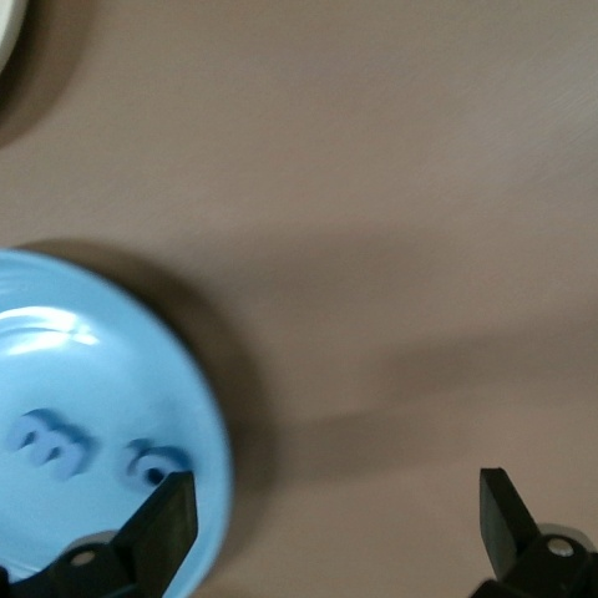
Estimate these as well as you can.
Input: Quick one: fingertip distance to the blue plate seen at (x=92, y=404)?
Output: 14.2 cm, roughly.
